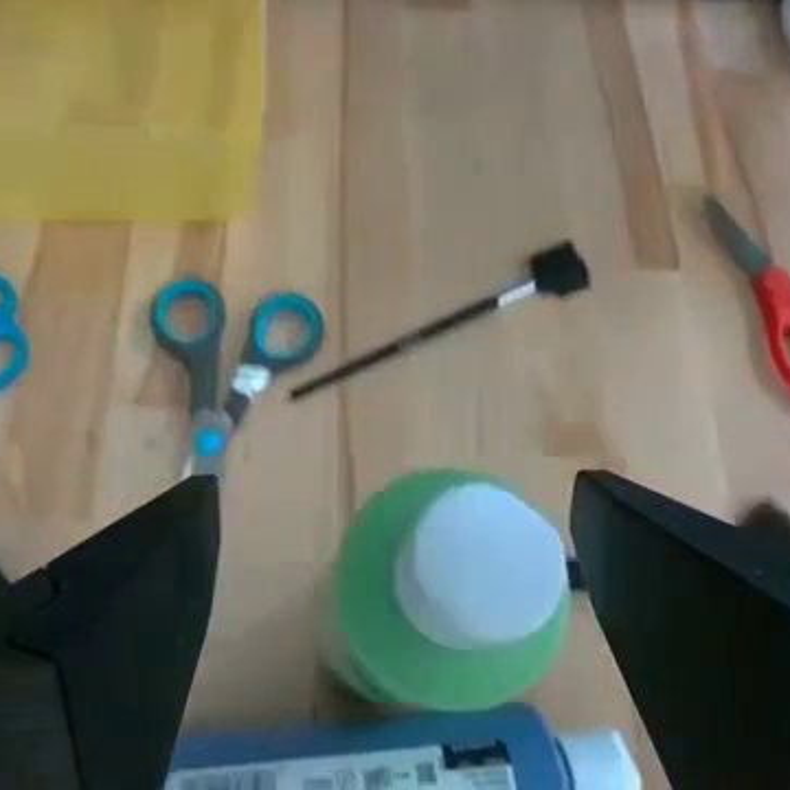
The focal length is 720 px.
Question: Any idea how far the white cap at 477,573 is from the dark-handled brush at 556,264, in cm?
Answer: 24.9 centimeters

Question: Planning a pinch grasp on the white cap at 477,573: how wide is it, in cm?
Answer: 2.6 centimeters

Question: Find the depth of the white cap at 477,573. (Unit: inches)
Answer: 4.6 inches

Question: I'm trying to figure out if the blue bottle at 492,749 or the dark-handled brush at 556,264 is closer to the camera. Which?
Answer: the blue bottle

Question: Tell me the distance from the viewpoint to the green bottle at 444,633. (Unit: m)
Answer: 0.119 meters

